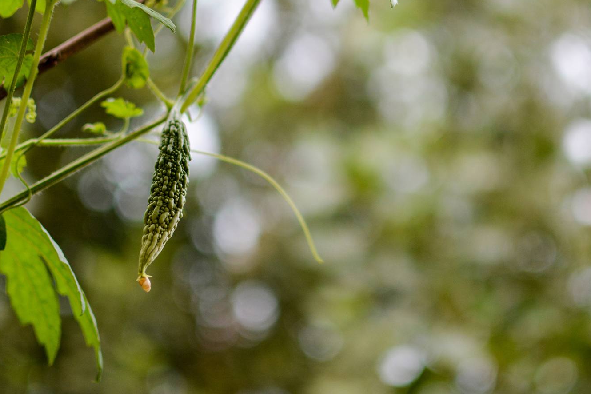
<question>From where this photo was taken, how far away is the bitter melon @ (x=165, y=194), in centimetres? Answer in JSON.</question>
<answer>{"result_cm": 25.9}</answer>
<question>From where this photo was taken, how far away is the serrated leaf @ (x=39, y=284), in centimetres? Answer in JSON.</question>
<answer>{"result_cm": 33.5}</answer>
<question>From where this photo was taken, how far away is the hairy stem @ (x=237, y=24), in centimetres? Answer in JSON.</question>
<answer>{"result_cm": 32.2}</answer>
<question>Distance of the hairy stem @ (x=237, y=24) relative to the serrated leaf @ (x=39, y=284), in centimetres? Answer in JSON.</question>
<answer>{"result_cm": 13.7}</answer>
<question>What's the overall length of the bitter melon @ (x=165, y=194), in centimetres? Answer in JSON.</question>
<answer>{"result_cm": 5.6}</answer>
